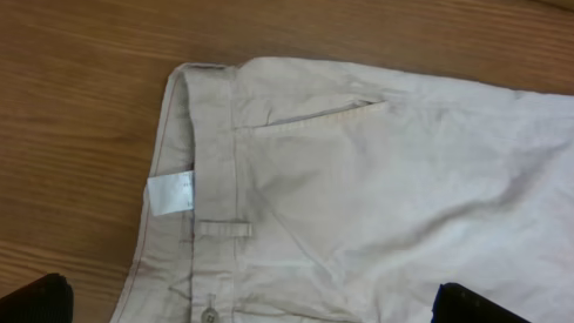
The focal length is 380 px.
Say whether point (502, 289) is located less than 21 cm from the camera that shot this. No.
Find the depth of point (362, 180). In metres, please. 0.401 m.
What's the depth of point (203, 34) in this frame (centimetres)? 37.7 cm.
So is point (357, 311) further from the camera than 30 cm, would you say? Yes.
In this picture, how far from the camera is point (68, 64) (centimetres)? 35.1 cm.
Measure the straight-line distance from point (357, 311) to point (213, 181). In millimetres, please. 198 mm.
